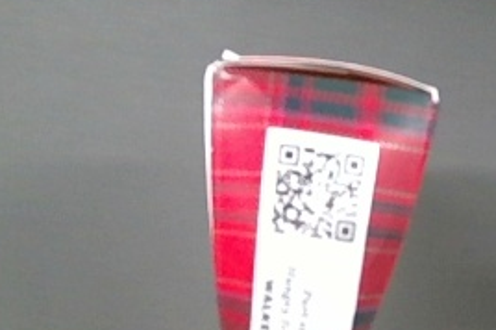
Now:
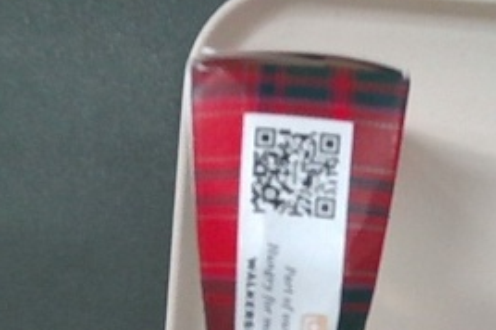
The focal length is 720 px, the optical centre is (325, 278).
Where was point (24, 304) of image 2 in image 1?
out of view
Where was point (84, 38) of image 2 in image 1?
out of view
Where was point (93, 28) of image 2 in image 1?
out of view
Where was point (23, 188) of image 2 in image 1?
out of view
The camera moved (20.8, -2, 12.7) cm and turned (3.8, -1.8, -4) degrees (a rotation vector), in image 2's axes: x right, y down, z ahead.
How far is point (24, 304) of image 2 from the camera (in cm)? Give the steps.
In image 1: out of view, so can't triangulate
Depth by eye ≈ 24.5 cm
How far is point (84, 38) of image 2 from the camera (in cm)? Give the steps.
In image 1: out of view, so can't triangulate
Depth by eye ≈ 23.4 cm
